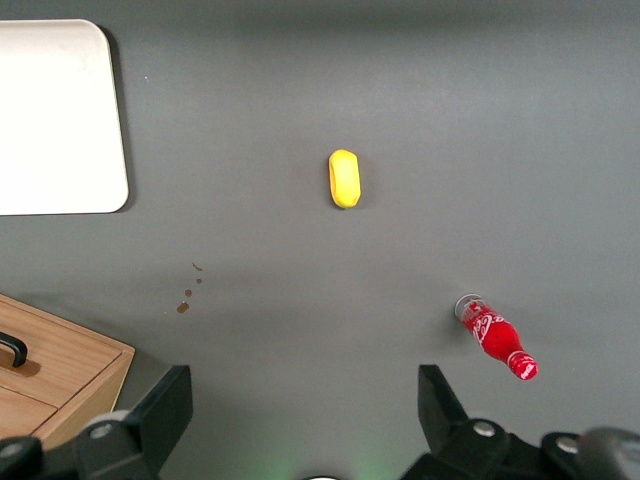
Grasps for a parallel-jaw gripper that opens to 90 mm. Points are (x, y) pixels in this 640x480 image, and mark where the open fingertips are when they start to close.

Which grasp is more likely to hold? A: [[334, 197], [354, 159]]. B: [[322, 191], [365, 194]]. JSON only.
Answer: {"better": "B", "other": "too_narrow"}

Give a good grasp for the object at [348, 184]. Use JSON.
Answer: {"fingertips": [[323, 179], [365, 177]]}

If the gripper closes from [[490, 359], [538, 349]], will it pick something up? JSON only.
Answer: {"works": true}

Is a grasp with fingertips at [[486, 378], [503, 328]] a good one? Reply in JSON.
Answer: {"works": false, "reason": "misses"}

